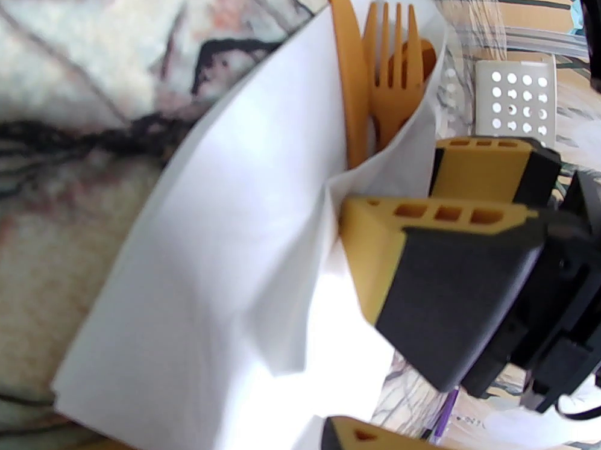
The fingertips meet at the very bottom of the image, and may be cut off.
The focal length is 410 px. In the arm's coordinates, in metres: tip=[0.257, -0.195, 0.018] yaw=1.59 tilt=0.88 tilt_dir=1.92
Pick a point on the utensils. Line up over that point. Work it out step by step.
Utensils: pixel (389, 71)
Spot straight below the gripper: (213, 402)
Error right in the picture ~ 0.077 m
Error up in the picture ~ 0.093 m
Picture right, in the arm's axes = (cos(yaw), sin(yaw)) = (cos(1.59), sin(1.59)) = (-0.019, 1.000)
Picture up, in the arm's axes = (-sin(yaw), cos(yaw)) = (-1.000, -0.019)
Move = error right * picture right + error up * picture up = 0.077 * (-0.019, 1.000) + 0.093 * (-1.000, -0.019) = (-0.094, 0.075) m
New position = tip + move = (0.257, -0.195) + (-0.094, 0.075) = (0.163, -0.120) m
Length of the move = sqrt((-0.094)**2 + 0.075**2) = 0.120 m
Lined up already (within 0.02 m)? 0.120 >= 0.02, so no
